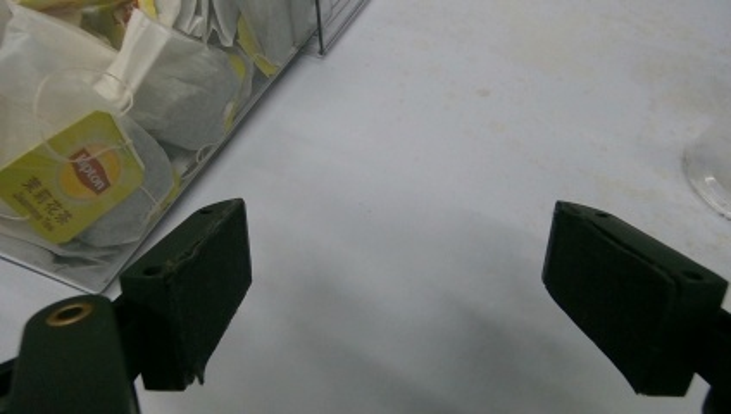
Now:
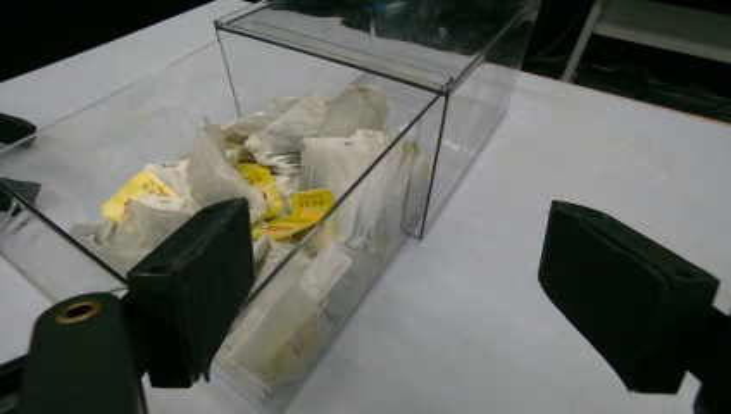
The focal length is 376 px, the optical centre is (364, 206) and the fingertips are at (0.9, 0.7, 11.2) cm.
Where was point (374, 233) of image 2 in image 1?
[226, 16]
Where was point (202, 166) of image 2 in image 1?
out of view
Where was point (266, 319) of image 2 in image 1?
out of view
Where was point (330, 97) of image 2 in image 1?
out of view
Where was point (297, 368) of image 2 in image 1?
[109, 215]
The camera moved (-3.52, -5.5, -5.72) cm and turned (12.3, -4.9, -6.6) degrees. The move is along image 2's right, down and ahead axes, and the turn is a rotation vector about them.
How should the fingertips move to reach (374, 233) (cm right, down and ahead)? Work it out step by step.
Same point in image 1: (226, 16)
Lens distortion: small
Corrected for the turn = (226, 16) rotated by (-12.3, 4.9, 6.6) degrees = (287, 101)
Shift in y = 101 - 233 = -132 px
Pixels from centre = 101 - 206 = -105 px
Depth = (focal length × move down - pixels from centre × move ahead) / shift = (376 × (-5.5) - (-105) × (-5.72)) / (-132) = (-2068 - 600.6) / (-132) = -2668.6 / (-132) = 20.2 cm
Right of the camera = (x - centre x) × depth / focal length = (374 - 364) × 20.2 / 376 = 0.5 cm
Down from the camera = (y - centre y) × depth / focal length = (233 - 206) × 20.2 / 376 = 1.5 cm
Offset = (right, down, depth) - fingertips = (0.5, 1.5, 20.2) - (0.9, 0.7, 11.2) = (-0.4, 0.8, 9.0) cm
Between the fingers? no
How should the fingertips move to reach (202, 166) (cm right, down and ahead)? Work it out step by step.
Same point in image 1: out of view, so can't triangulate
Depth ≈ 18.2 cm
Right of the camera = (x - centre x) × depth / focal length = (202 - 364) × 18.2 / 376 = -7.8 cm
Down from the camera = (y - centre y) × depth / focal length = (166 - 206) × 18.2 / 376 = -1.9 cm
Offset = (right, down, depth) - fingertips = (-7.8, -1.9, 18.2) - (0.9, 0.7, 11.2) = (-8.7, -2.6, 7.0) cm
Between the fingers? no
